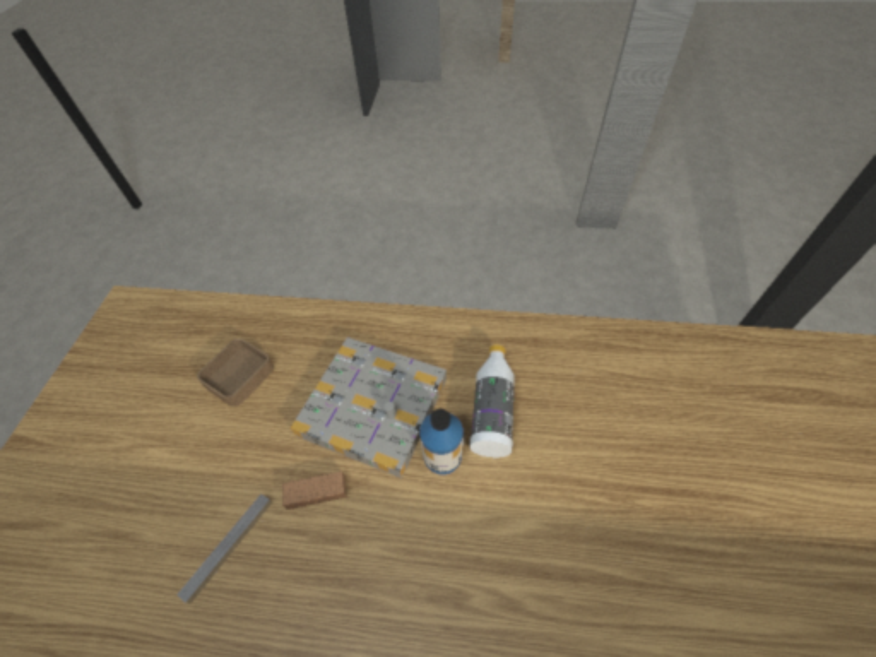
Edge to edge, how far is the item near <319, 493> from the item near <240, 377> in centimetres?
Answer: 19.3 centimetres
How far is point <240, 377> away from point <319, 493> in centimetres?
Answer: 29.8 centimetres
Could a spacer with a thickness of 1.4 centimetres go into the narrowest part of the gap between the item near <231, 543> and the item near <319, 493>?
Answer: yes
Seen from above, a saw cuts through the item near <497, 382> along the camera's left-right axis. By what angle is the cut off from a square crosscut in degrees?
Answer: 10°
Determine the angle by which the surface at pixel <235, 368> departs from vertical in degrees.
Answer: 89°
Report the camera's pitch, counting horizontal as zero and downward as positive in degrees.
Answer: 54°
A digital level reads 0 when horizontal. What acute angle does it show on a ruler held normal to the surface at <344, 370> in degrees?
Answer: 90°
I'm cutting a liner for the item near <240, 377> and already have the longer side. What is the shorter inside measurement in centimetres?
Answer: 8.8 centimetres
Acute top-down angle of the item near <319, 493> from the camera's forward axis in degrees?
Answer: 81°
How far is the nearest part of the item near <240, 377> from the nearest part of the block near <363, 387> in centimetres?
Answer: 11.4 centimetres
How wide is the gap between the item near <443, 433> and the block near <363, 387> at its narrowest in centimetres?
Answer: 1.6 centimetres
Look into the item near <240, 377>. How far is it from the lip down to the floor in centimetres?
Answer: 2.9 centimetres
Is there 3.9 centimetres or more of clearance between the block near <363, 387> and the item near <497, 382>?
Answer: yes
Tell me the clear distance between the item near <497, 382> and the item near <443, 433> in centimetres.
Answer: 1.3 centimetres
